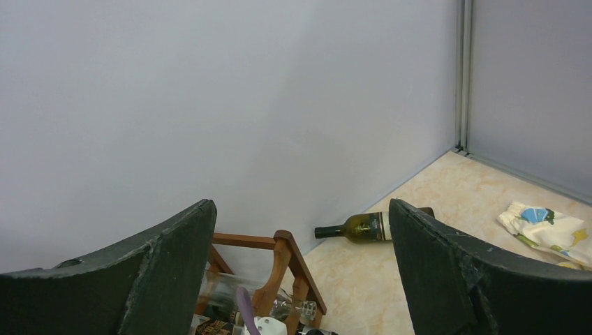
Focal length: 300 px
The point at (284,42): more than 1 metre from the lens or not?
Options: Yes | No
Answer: No
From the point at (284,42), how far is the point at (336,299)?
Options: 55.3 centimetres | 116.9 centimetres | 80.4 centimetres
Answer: 55.3 centimetres
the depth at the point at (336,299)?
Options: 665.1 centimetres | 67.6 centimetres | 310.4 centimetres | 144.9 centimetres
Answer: 67.6 centimetres
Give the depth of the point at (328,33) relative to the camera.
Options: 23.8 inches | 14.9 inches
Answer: 23.8 inches
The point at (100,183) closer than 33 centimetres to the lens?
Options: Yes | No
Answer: No
